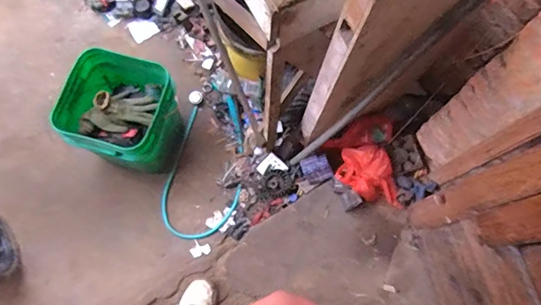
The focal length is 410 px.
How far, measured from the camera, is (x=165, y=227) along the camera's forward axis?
143.4cm

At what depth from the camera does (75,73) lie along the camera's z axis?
127.1 cm

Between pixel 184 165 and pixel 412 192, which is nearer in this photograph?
pixel 412 192

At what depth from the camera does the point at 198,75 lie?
1629mm

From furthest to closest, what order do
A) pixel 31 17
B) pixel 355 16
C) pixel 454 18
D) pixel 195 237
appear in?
1. pixel 31 17
2. pixel 195 237
3. pixel 454 18
4. pixel 355 16

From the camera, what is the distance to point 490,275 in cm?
98.3

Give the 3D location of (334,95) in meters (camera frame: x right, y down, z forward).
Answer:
(0.156, -0.140, 1.002)

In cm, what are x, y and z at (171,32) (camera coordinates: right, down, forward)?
(-39.9, -48.4, 166.1)

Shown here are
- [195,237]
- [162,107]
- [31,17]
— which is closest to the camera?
[162,107]

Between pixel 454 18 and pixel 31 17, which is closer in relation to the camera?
pixel 454 18

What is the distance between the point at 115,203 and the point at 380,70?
40.06 inches

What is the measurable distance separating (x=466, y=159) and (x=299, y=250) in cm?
59.7

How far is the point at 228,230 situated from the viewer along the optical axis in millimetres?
1442

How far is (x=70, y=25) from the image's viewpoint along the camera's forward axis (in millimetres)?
1632

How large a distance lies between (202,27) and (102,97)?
50.9 centimetres

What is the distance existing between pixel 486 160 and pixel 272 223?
702 millimetres

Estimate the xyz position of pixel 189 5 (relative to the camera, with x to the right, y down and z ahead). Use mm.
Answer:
(-322, -582, 1631)

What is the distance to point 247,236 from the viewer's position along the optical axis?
1.420m

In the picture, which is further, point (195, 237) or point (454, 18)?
point (195, 237)

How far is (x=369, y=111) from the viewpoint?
1.347 metres

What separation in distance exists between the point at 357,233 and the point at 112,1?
1.310m

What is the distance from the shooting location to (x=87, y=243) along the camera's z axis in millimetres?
1438

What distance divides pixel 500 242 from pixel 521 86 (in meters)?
0.342
